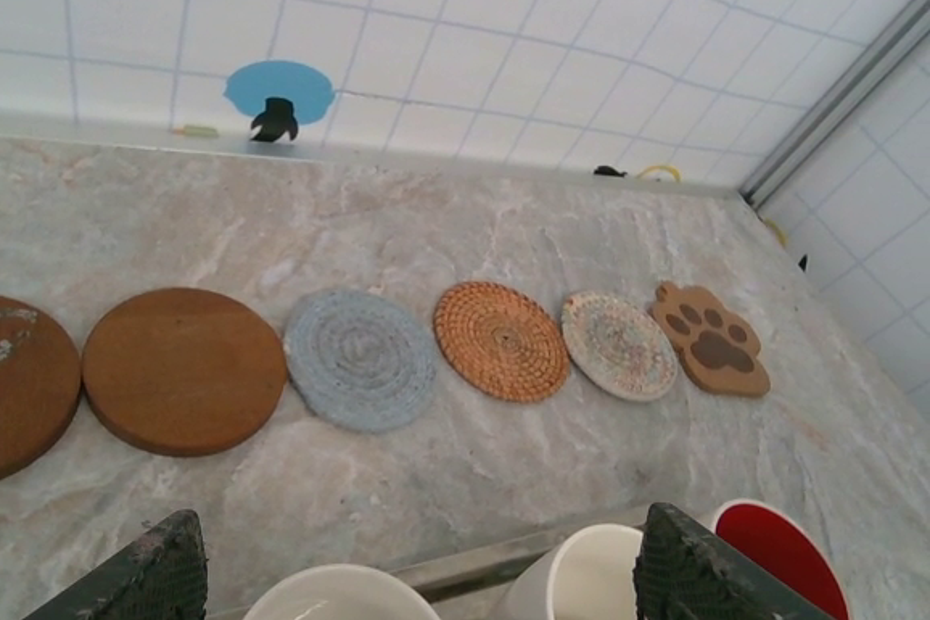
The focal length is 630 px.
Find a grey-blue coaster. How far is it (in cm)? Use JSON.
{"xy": [359, 351], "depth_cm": 40.8}
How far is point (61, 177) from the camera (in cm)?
42.2
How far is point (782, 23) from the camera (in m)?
0.63
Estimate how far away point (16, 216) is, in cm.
39.0
